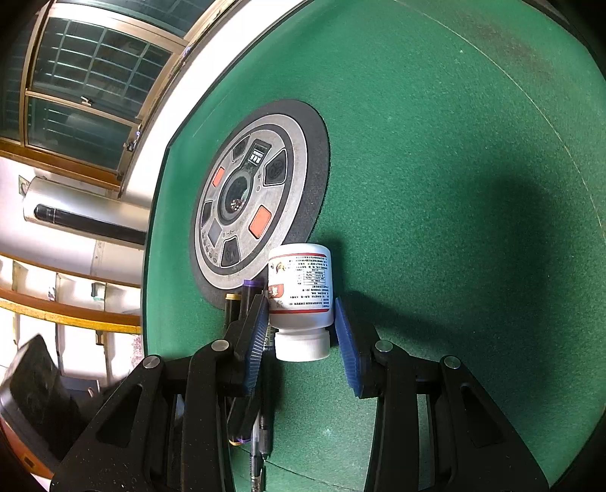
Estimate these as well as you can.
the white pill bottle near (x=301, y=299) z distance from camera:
11.3 centimeters
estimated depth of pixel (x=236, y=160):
26.0 centimeters
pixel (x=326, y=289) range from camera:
11.9 centimeters
